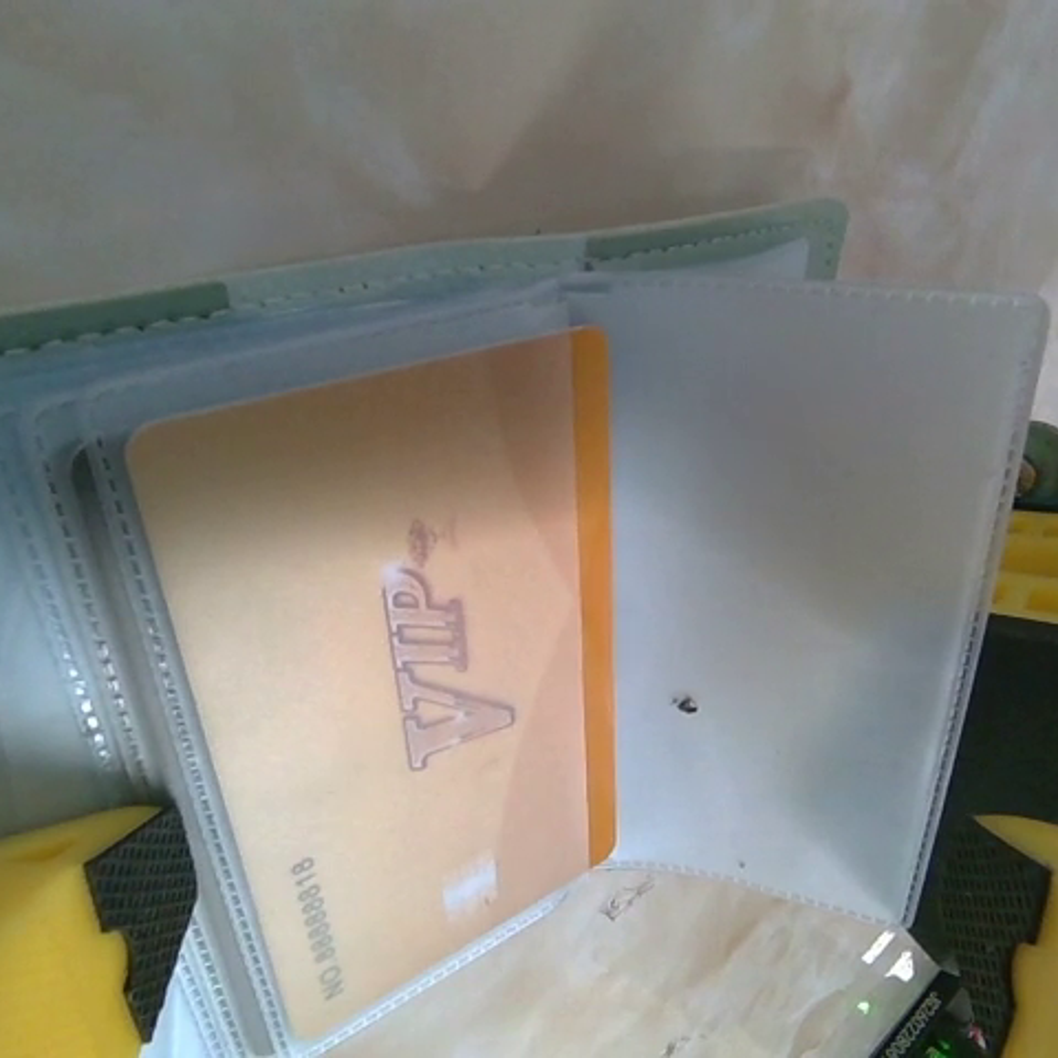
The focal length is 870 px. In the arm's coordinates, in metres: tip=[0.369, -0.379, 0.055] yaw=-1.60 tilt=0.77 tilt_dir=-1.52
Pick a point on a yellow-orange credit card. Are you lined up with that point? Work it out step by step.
Yellow-orange credit card: at (380, 545)
Going straight down, the gripper lands at: (428, 749)
Gap right in the picture ≈ -0.003 m
Gap up in the picture ≈ 0.029 m
Picture right, in the arm's axes = (cos(yaw), sin(yaw)) = (cos(-1.60), sin(-1.60)) = (-0.029, -1.000)
Picture up, in the arm's axes = (-sin(yaw), cos(yaw)) = (1.000, -0.029)
Move = gap right × picture right + gap up × picture up = -0.003 × (-0.029, -1.000) + 0.029 × (1.000, -0.029) = (0.029, 0.002) m
Target = tip + move = (0.369, -0.379) + (0.029, 0.002) = (0.398, -0.377) m
Distance to move = √(0.029² + 0.002²) = 0.029 m
Lined up (within 0.02 m)? 0.029 ≥ 0.02, so no
